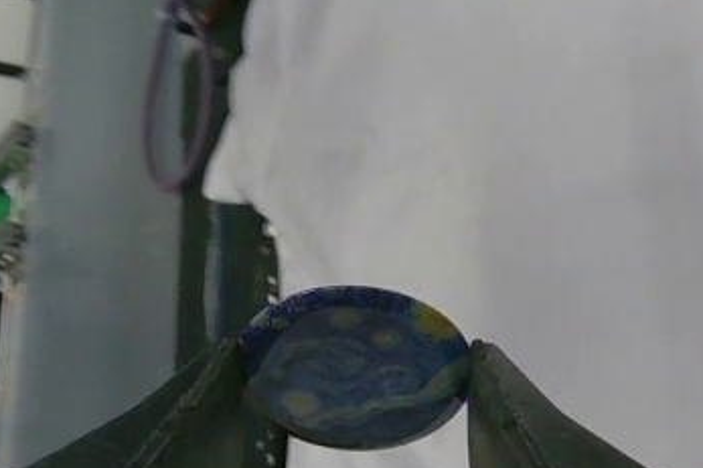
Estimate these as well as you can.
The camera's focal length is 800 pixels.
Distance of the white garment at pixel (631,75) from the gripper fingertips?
It measures 19.6 centimetres.
